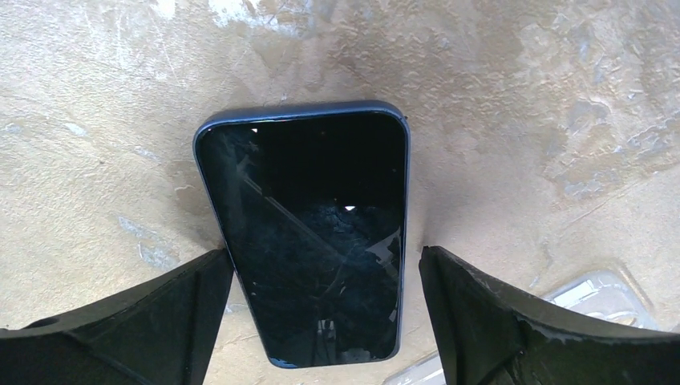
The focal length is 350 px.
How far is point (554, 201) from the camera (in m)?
0.145
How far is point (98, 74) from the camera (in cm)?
10.5
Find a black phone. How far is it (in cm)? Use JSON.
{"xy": [303, 164], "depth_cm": 12.0}
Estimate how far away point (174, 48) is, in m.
0.102
